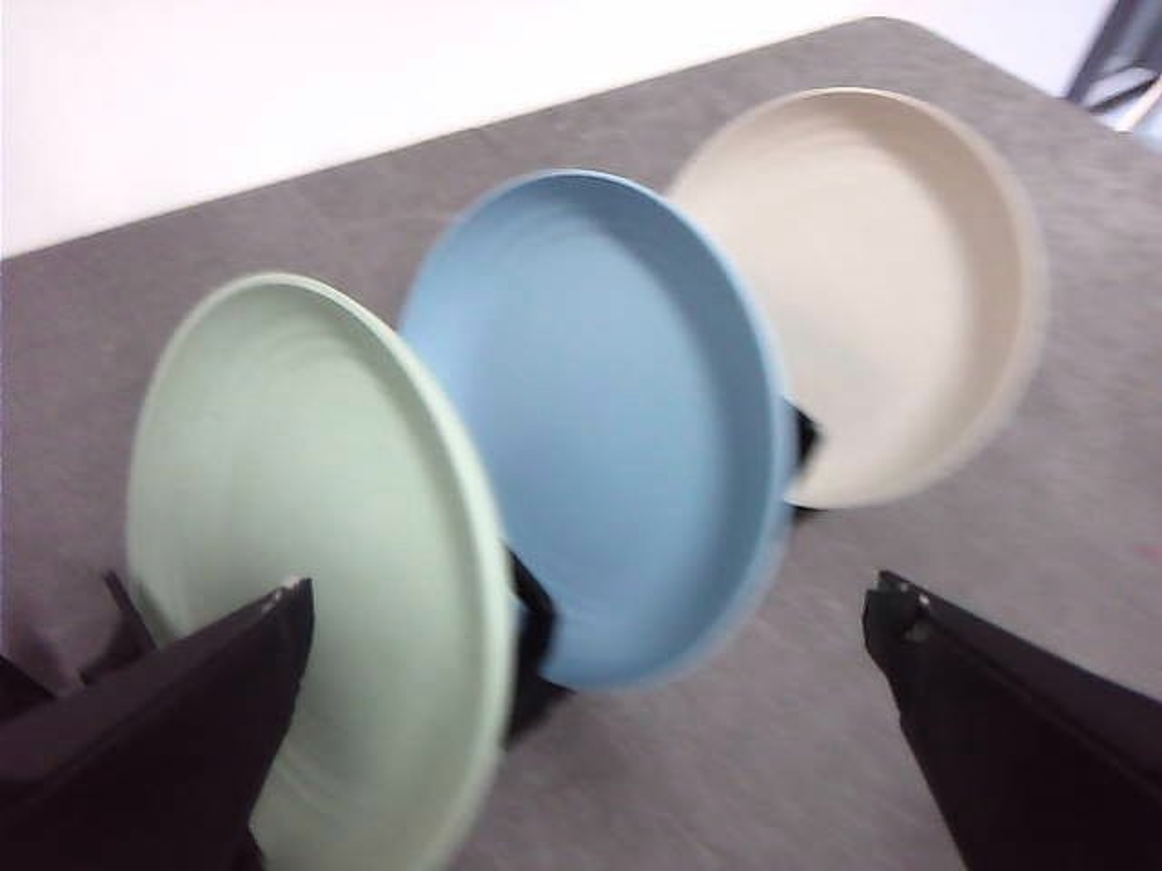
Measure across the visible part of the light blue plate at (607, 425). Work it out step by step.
Physical size ≈ 19.8 cm
Opposite edges: (518, 178), (713, 645)
Size in pixels = √((713 - 518)² + (645 - 178)²) = 506 px
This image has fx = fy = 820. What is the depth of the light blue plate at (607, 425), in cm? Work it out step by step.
Depth = focal length · physical size / size in pixels = 820 · 19.8 / 506 = 32.1 cm
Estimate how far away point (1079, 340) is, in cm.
56.9
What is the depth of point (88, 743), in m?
0.07
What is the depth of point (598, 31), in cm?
69.0
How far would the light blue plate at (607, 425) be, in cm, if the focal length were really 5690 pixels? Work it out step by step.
Depth = focal length · physical size / size in pixels = 5690 · 19.8 / 506 = 222.7 cm
